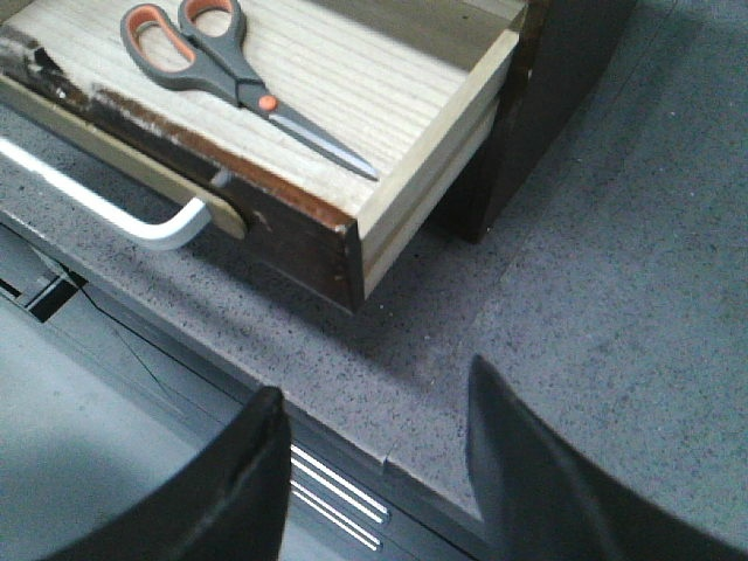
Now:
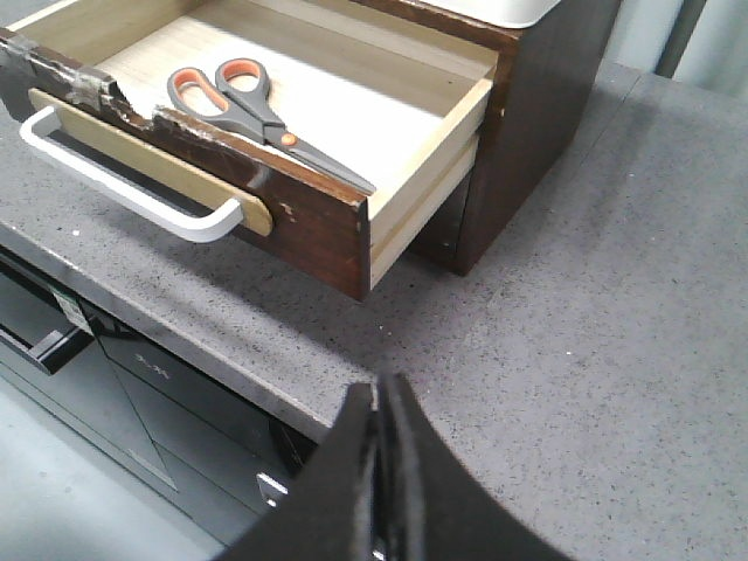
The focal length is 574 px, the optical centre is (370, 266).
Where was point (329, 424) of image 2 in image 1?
[324, 421]
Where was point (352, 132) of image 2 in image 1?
[345, 87]
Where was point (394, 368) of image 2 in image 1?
[395, 355]
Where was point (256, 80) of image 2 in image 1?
[228, 18]
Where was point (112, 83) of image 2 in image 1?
[39, 50]
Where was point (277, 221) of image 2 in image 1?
[251, 227]
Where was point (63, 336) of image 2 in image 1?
[50, 282]
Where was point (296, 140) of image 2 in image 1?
[277, 104]
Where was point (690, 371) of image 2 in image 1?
[723, 356]
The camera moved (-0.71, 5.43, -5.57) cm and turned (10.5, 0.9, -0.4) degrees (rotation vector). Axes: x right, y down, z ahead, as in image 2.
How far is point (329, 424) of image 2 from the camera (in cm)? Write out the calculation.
Match in image 1: (324, 421)
Lens distortion: small
Without the rotation = (324, 421) rotated by (-10.5, -0.9, 0.4) degrees = (310, 541)
Parallax in y = 541 − 424 = 117 px
Pixels from centre = 541 − 266 = 275 px
Depth = (focal length × move down − pixels from centre × move ahead) ÷ parallax = (574 × 5.43 − 275 × (-5.57)) ÷ 117 = (3116.82 − (-1531.75)) ÷ 117 = 4648.57 ÷ 117 = 39.7 cm
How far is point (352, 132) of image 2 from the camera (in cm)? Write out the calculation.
Match in image 1: (345, 87)
Lens distortion: small
Without the rotation = (345, 87) rotated by (-10.5, -0.9, 0.4) degrees = (338, 197)
Parallax in y = 197 − 132 = 65 px
Pixels from centre = 197 − 266 = -69 px
Depth = (focal length × move down − pixels from centre × move ahead) ÷ parallax = (574 × 5.43 − (-69) × (-5.57)) ÷ 65 = (3116.82 − 384.33) ÷ 65 = 2732.49 ÷ 65 = 42.0 cm
